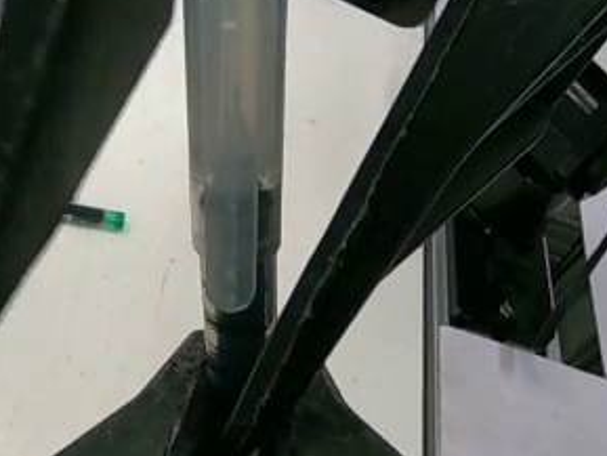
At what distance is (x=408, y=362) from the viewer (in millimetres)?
475

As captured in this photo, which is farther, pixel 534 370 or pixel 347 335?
pixel 534 370

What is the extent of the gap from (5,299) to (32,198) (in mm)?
14

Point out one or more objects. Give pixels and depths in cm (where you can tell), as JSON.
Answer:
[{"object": "clear grey cap", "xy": [232, 108]}, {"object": "green-tipped pen", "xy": [97, 215], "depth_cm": 45.6}]

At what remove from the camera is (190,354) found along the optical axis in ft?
0.429

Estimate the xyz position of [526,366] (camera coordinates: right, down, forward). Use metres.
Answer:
(0.136, 0.085, 0.505)

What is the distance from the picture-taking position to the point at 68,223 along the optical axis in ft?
1.487

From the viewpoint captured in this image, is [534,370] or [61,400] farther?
[534,370]

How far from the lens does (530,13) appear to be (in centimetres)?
8.2

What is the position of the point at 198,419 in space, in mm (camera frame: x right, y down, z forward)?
(-14, 25, 106)

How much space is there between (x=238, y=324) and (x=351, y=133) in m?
0.484

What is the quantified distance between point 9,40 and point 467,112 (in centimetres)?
4.8

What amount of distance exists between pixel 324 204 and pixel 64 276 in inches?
6.96

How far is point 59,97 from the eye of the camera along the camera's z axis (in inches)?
3.52

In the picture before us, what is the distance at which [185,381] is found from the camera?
0.116 metres

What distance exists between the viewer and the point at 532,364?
1.667 ft

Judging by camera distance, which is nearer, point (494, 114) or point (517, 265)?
point (494, 114)

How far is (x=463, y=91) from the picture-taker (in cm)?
8.4
